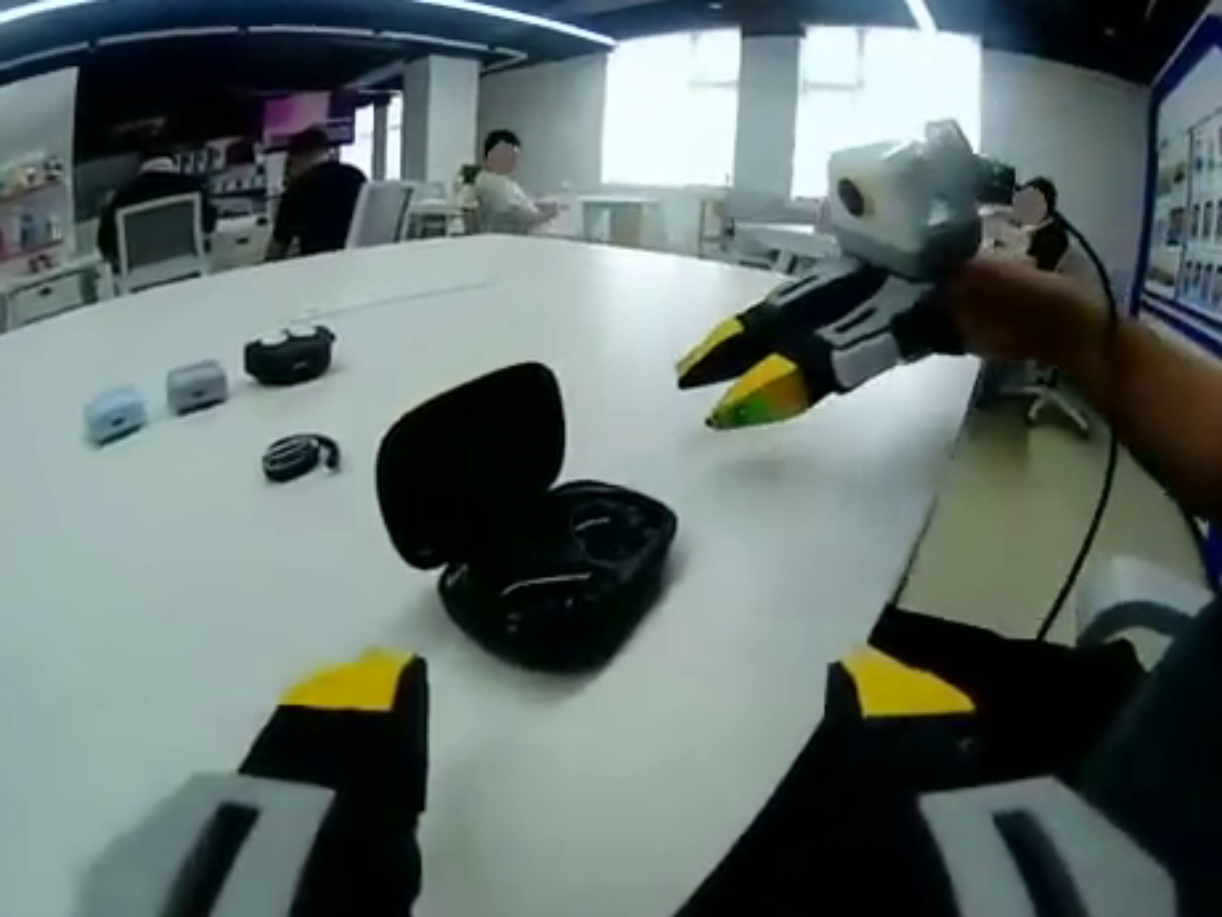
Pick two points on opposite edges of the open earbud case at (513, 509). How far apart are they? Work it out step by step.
Real size ≈ 9.7 cm
Opposite edges: (424, 404), (622, 636)
Size in pixels = sqrt((622 - 424)^2 + (636 - 404)^2) = 305 px
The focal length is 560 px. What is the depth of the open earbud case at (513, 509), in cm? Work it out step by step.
Distance = focal length * real size / size in pixels = 560 * 9.7 / 305 = 17.8 cm
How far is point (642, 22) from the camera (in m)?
4.654
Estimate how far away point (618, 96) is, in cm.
530.2
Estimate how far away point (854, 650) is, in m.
0.160
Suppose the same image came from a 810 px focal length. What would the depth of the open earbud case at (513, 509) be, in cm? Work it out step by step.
Distance = focal length * real size / size in pixels = 810 * 9.7 / 305 = 25.8 cm
